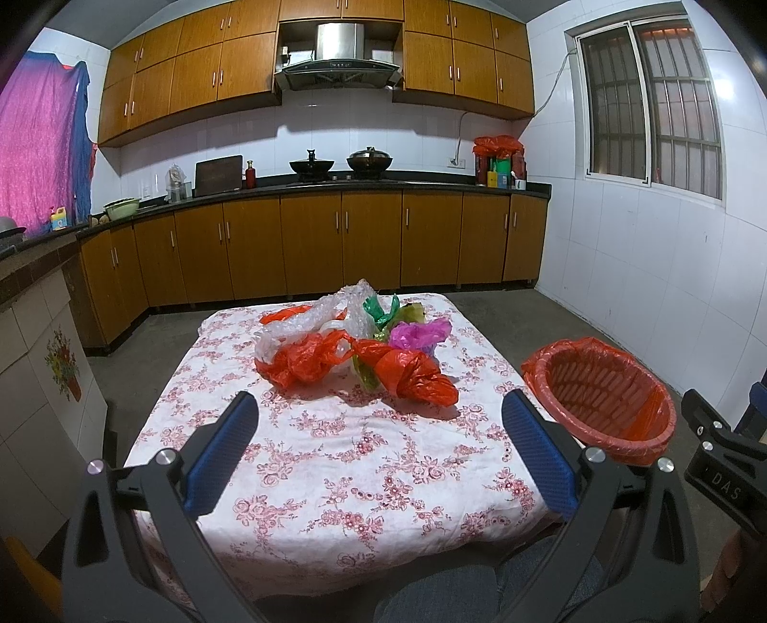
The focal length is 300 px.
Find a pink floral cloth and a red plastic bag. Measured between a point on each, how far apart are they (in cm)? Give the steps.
Pink floral cloth: pixel (344, 487), depth ≈ 24.9 cm
Red plastic bag: pixel (406, 373), depth ≈ 33.8 cm
Gap across the image ≈ 11.9 cm
Depth gap = 33.8 - 24.9 = 8.9 cm
Straight-line distance = √(gap across the image² + depth gap²) = √(11.9² + 8.9²) = 14.9 cm
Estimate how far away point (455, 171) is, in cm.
221.6
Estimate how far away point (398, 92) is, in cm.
172.4
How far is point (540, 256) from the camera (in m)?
2.061
